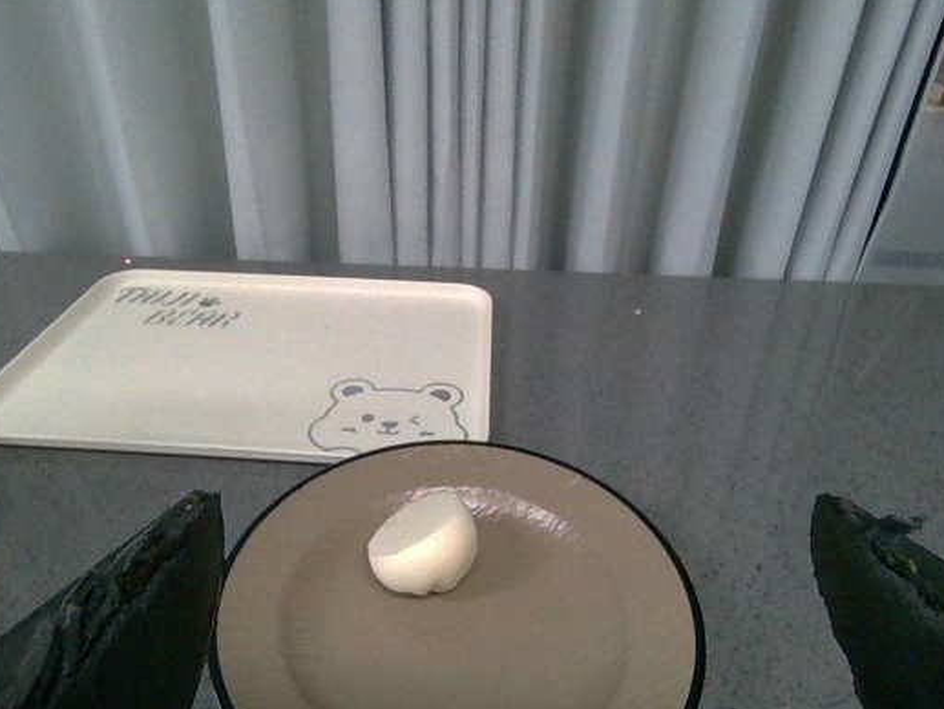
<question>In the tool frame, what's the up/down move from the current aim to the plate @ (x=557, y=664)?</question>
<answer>About 9.0 in down.</answer>
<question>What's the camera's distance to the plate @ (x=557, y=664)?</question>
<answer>The depth is 13.4 in.</answer>
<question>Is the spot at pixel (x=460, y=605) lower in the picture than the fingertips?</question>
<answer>Yes.</answer>
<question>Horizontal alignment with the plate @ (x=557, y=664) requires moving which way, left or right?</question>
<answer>Should be right.</answer>
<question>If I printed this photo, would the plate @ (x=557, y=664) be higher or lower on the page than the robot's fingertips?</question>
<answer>The plate @ (x=557, y=664) is lower in the photo.</answer>
